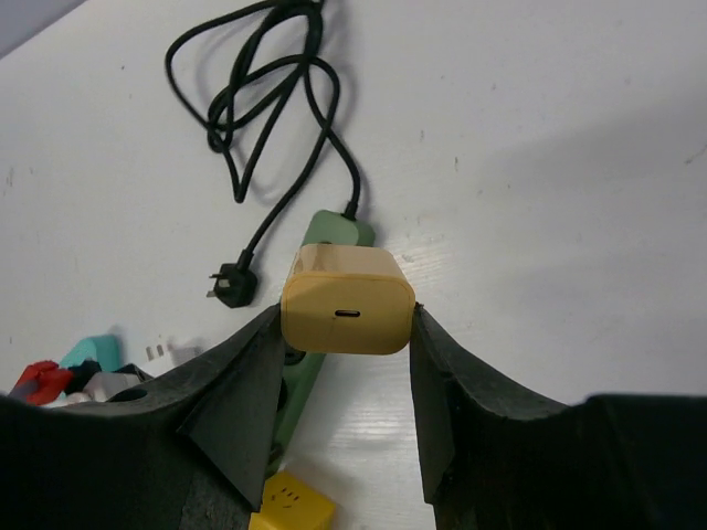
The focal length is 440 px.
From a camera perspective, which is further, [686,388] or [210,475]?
[686,388]

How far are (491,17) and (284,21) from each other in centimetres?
18.9

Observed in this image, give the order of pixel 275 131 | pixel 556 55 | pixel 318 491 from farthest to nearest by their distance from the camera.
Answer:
pixel 275 131 → pixel 318 491 → pixel 556 55

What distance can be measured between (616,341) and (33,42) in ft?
2.446

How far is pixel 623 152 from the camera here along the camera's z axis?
28.1 centimetres

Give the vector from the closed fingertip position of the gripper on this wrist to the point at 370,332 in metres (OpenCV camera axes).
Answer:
(0.008, 0.004, -0.008)

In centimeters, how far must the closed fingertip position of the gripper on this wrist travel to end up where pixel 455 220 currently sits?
19.9

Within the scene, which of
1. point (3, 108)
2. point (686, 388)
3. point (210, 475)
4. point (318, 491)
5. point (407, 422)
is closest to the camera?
point (210, 475)

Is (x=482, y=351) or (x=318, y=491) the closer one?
(x=482, y=351)

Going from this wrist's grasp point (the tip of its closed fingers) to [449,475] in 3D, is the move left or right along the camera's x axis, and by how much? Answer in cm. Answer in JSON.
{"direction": "right", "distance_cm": 2.1}

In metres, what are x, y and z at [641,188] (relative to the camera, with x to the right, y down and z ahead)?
(0.180, -0.048, 0.277)

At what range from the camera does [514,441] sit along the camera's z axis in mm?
48

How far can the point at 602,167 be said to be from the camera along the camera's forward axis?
286 millimetres

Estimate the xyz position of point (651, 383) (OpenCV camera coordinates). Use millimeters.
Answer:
(183, 77, 271)

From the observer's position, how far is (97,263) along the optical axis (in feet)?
1.634

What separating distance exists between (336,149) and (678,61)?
0.243 metres

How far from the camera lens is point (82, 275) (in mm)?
509

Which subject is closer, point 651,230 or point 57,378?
point 57,378

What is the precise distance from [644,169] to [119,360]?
20.48 inches

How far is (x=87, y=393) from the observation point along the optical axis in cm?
22.5

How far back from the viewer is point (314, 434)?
1.218 feet

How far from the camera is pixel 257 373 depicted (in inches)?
4.21

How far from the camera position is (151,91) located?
0.469 m

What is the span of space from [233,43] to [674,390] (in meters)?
0.463

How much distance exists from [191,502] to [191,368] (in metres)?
0.028

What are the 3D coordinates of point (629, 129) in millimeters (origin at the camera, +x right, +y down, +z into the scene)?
(174, -87, 280)

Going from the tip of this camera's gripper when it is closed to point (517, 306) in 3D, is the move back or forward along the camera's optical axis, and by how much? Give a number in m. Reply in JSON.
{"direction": "forward", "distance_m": 0.157}
